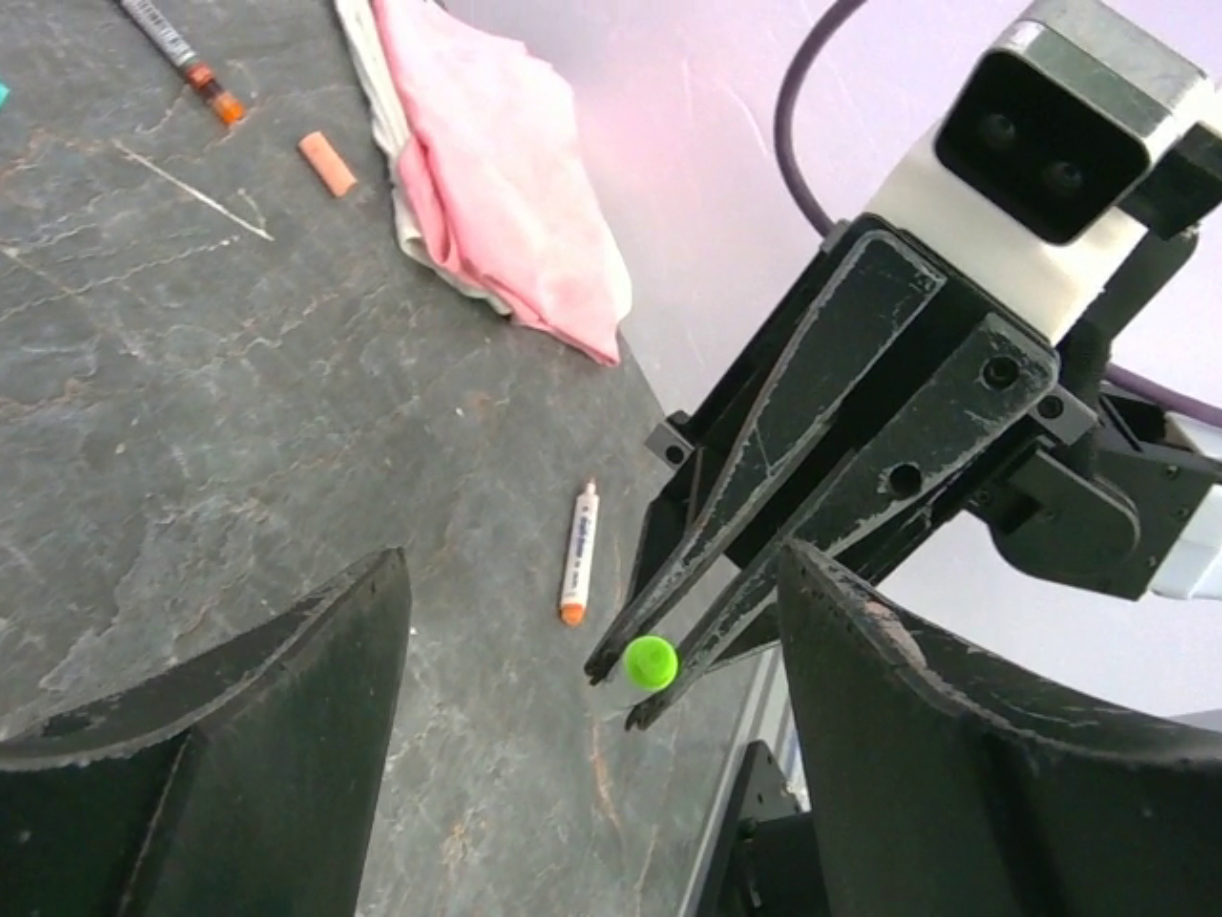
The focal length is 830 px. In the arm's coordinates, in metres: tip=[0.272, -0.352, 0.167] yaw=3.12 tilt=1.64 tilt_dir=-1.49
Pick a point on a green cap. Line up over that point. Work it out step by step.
Green cap: at (648, 658)
Where the gripper would land: (109, 795)
Gap right in the picture ≈ 0.023 m
Gap up in the picture ≈ -0.007 m (measured parallel to the ground, though from here the point appears above the landing spot)
Picture right, in the arm's axes = (cos(yaw), sin(yaw)) = (cos(3.12), sin(3.12)) = (-1.000, 0.022)
Picture up, in the arm's axes = (-sin(yaw), cos(yaw)) = (-0.022, -1.000)
Move = gap right * picture right + gap up * picture up = 0.023 * (-1.000, 0.022) + (-0.007) * (-0.022, -1.000) = (-0.023, 0.008) m
Target = tip + move = (0.272, -0.352) + (-0.023, 0.008) = (0.249, -0.344) m
Length of the move = sqrt((-0.023)^2 + 0.008^2) = 0.024 m
Already lined up (within 0.02 m)? 0.024 >= 0.02, so no
